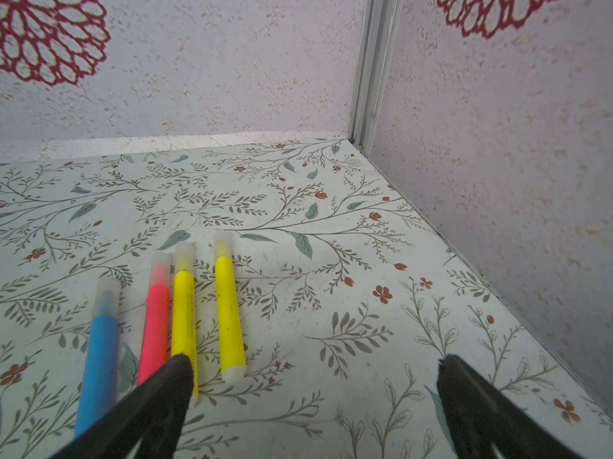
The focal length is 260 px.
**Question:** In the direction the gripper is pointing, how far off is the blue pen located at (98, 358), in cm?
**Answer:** 5.0 cm

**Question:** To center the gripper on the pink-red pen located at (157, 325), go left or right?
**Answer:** left

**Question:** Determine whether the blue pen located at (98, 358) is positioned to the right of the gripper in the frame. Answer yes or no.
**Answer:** no

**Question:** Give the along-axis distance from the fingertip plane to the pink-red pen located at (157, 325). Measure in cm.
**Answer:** 7.1 cm

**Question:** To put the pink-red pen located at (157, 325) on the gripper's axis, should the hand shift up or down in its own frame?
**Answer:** down

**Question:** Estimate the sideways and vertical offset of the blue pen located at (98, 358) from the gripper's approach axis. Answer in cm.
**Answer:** 13.8 cm to the left, 5.9 cm down

